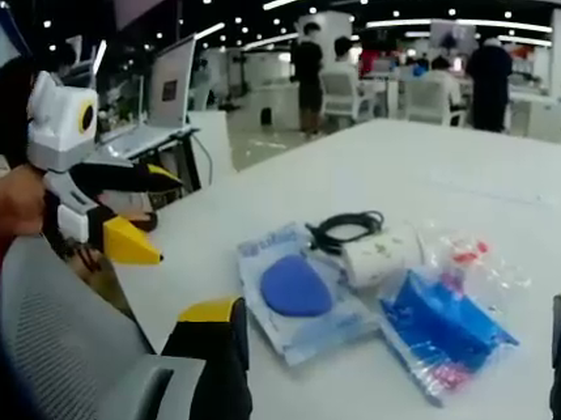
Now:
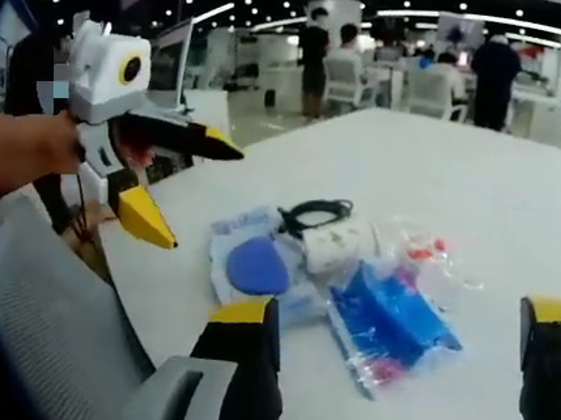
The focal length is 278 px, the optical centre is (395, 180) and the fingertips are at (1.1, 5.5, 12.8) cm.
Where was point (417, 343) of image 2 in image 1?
[482, 343]
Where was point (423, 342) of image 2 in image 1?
[485, 341]
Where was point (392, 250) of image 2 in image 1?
[434, 257]
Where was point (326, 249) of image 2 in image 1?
[371, 261]
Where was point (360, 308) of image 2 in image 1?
[412, 318]
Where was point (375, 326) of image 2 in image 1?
[431, 334]
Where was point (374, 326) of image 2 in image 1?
[430, 334]
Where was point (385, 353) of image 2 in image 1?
[446, 360]
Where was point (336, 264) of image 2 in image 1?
[382, 276]
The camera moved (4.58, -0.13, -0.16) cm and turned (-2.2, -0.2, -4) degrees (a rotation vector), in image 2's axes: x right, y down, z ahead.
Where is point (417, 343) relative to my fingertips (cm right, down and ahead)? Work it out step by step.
Match in image 1: (482, 343)
Lens distortion: too large to triangulate
Depth by eye ≈ 19.9 cm
Right of the camera ≈ 1.8 cm
Down from the camera ≈ 13.4 cm
Offset = (right, down, depth) - fingertips = (1.8, 13.4, 19.9) - (1.1, 5.5, 12.8) = (0.7, 7.9, 7.1) cm
Between the fingers? no
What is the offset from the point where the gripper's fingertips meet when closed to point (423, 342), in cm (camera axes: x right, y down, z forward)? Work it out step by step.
Match in image 1: (485, 341)
Lens distortion: too large to triangulate
Depth by eye ≈ 19.9 cm
Right of the camera ≈ 2.2 cm
Down from the camera ≈ 13.2 cm
Offset = (right, down, depth) - fingertips = (2.2, 13.2, 19.9) - (1.1, 5.5, 12.8) = (1.1, 7.7, 7.1) cm
Between the fingers? no
